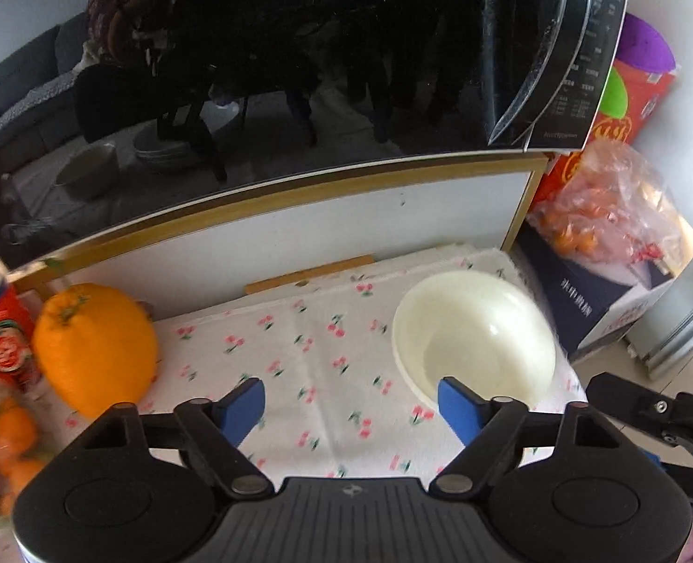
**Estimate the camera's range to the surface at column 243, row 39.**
Roughly 13.1 cm from the viewpoint.

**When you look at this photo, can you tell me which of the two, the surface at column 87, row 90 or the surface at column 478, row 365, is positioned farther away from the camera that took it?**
Farther: the surface at column 478, row 365

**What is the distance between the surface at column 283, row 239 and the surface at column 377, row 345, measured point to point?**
Roughly 11.1 cm in a straight line.

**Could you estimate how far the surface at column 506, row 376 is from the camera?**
Roughly 22.5 cm from the viewpoint.

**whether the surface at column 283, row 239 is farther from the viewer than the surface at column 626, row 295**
no

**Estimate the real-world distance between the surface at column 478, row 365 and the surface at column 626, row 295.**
34.1 cm or so.

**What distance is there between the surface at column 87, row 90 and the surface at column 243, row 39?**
About 8.0 cm.

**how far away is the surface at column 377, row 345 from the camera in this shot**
Estimated at 24.8 cm.

